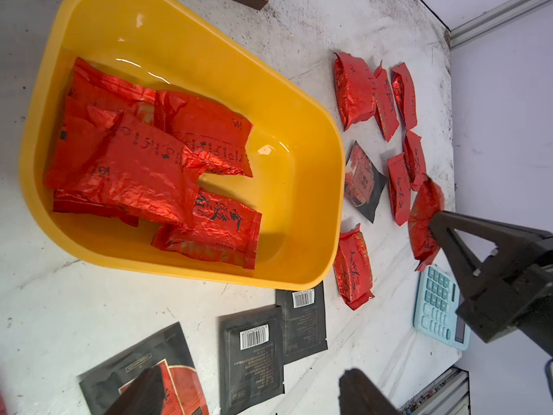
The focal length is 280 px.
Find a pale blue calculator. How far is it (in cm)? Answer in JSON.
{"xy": [436, 318], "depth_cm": 51.4}
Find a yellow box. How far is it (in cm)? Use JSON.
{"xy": [120, 25], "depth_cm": 18.6}
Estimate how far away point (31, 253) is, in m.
0.184
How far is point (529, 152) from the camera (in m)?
0.560
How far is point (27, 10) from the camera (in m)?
0.187
